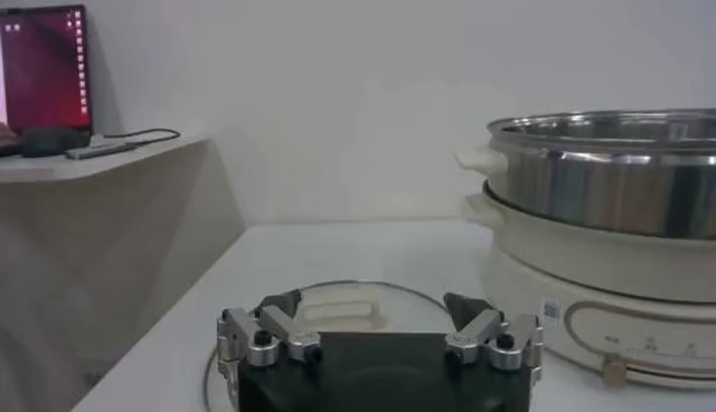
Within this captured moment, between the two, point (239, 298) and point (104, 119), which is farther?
point (104, 119)

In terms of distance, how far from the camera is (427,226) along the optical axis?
0.71 metres

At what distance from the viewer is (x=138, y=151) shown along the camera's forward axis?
20.75 inches

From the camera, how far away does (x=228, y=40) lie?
696 millimetres

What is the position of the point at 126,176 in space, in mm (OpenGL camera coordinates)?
(-507, 68, -795)

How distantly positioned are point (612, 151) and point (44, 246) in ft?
3.68

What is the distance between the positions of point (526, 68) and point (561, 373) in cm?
51.9

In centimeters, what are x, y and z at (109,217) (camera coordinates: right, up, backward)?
(-57.3, -2.4, -83.3)

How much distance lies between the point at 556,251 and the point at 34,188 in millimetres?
1036

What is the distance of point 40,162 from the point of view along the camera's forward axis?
46.1 cm

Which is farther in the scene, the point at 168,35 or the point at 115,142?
the point at 168,35

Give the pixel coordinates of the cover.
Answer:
(337,308)

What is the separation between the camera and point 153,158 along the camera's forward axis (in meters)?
0.78

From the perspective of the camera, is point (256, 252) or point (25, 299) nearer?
point (256, 252)

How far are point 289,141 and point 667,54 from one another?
27.18 inches

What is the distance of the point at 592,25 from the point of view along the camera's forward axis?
0.62 meters

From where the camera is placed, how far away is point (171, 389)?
0.38 meters

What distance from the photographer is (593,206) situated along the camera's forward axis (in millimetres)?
300
